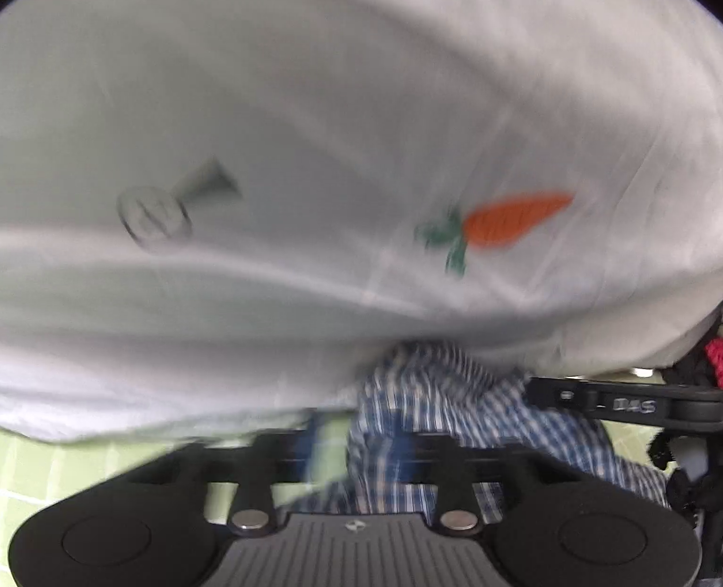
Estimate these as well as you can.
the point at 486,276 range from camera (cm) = 18.2
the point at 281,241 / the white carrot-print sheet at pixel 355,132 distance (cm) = 5.6
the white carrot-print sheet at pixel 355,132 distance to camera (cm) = 12.1
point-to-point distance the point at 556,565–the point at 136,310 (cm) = 19.0
